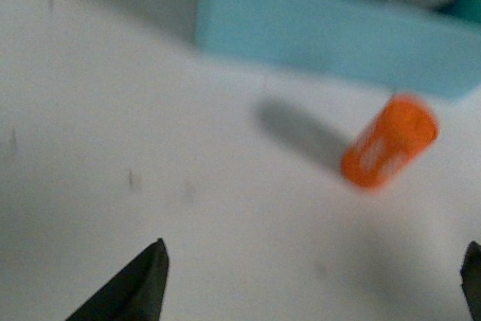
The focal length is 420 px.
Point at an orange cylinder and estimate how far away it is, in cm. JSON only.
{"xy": [403, 129], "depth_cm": 30.5}
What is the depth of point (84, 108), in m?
0.329
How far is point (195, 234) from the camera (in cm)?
30.6
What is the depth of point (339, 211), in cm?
35.3
